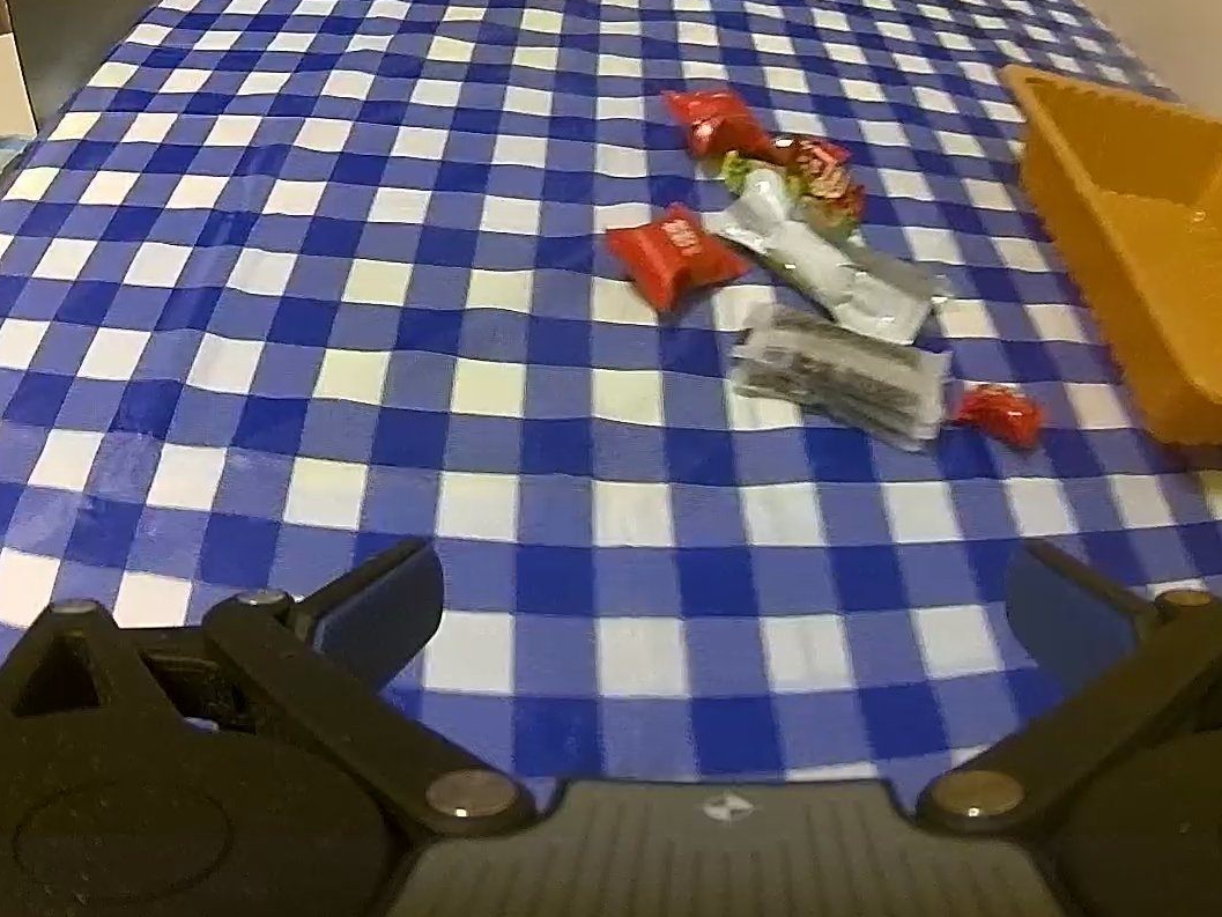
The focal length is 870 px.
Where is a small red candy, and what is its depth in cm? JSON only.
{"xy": [667, 259], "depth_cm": 37.0}
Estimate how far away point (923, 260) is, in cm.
43.9
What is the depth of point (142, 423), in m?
0.275
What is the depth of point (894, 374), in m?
0.344
